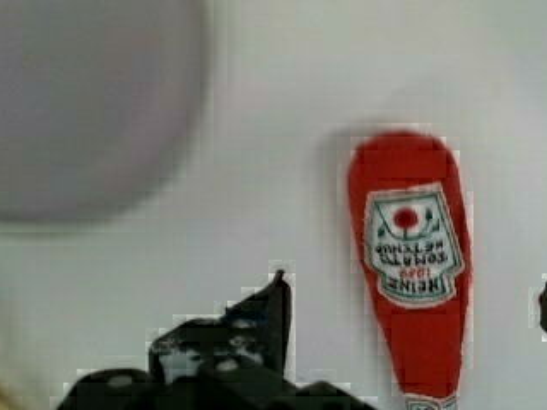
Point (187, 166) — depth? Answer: Around 0.333 metres.
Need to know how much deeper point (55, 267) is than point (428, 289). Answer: Around 0.048 metres.
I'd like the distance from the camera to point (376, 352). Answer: Around 0.333 metres.
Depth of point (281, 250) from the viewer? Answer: Around 0.333 metres.
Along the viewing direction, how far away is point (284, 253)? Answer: Around 0.333 metres.
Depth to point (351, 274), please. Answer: Around 0.330 metres.
